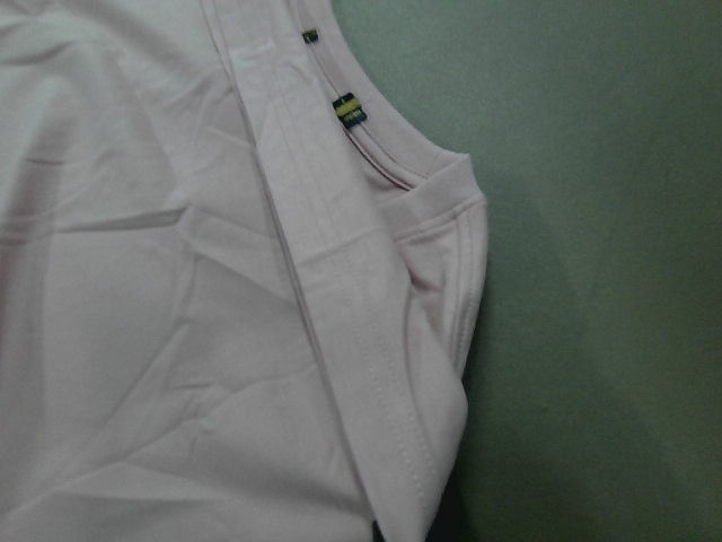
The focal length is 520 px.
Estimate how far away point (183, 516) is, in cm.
20.8
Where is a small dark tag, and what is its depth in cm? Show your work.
Pixel: (351, 110)
Edges: (337, 117), (360, 103)
Apparent span = sqrt((360 - 337)^2 + (117 - 103)^2) = 27 px
Real span: about 1.3 cm
Distance from the camera = focal length * real span / apparent span = 520 * 1.3 / 27 = 25.0 cm
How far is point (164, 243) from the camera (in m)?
0.245
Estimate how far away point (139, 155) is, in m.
0.262
